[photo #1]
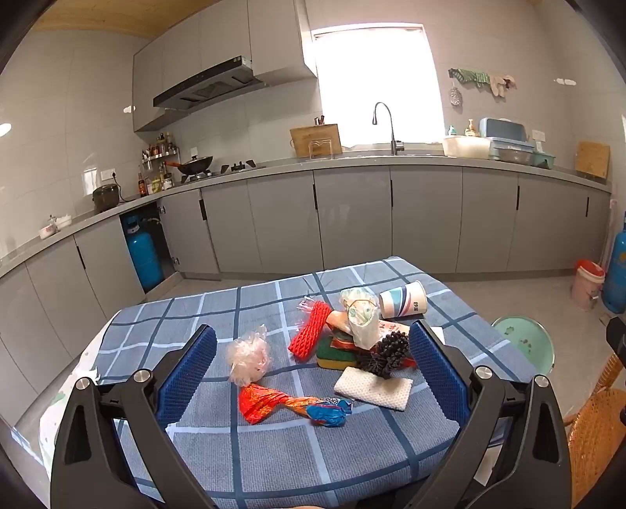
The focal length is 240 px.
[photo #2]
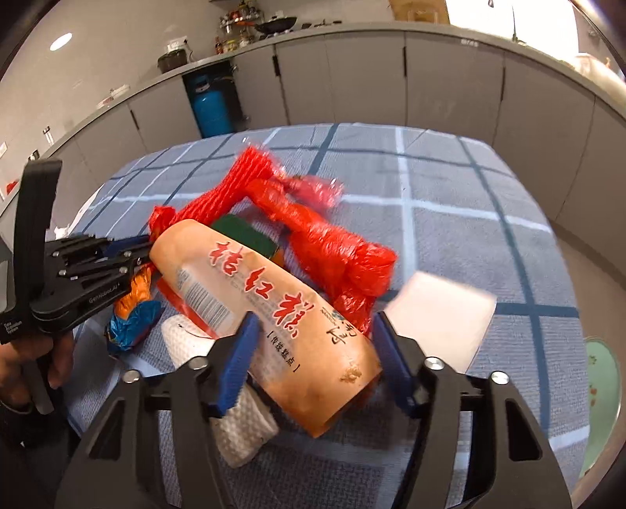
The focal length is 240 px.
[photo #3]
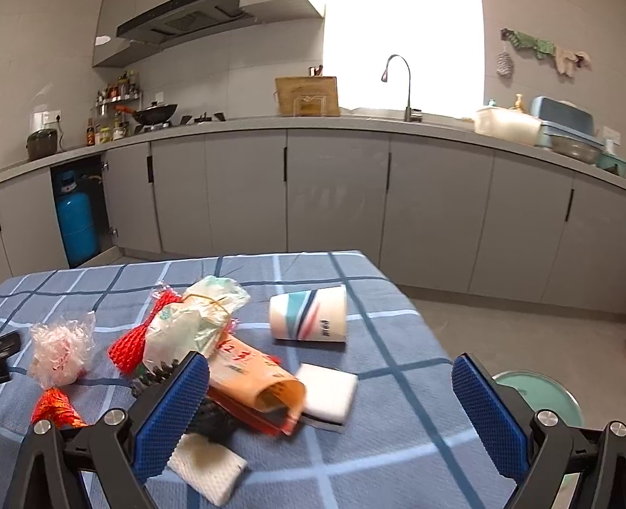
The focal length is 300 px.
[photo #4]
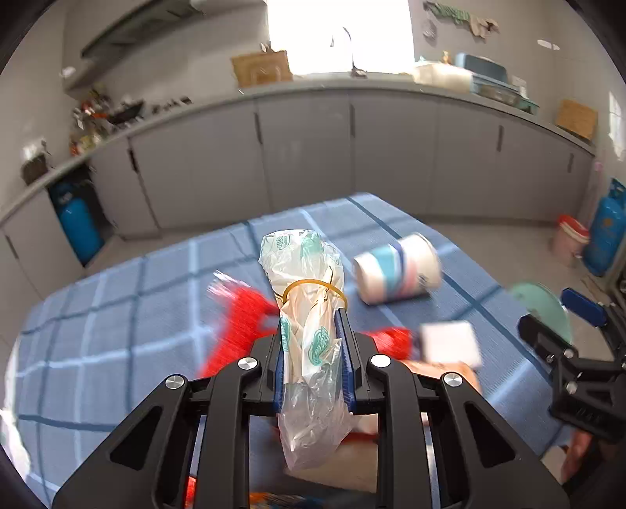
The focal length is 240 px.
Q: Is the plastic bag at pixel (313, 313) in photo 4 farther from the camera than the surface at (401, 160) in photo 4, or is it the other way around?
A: surface at (401, 160) in photo 4
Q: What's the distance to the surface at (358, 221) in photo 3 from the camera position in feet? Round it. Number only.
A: 4
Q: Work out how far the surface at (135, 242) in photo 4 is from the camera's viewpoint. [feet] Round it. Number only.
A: 5
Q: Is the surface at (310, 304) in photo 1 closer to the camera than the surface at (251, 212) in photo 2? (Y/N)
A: N
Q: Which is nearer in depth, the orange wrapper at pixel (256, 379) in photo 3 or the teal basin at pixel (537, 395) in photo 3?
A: orange wrapper
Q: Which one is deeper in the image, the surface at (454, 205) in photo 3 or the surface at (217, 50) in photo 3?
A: surface at (217, 50) in photo 3
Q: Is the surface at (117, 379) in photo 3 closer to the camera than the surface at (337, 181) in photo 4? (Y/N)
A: Y
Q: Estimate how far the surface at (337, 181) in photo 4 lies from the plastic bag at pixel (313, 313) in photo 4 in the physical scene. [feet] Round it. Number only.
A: 4
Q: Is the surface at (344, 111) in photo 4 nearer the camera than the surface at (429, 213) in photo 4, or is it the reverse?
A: surface at (344, 111) in photo 4
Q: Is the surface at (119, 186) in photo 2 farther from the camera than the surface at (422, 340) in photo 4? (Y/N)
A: Y
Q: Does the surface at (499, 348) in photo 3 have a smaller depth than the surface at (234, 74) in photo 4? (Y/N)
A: Y
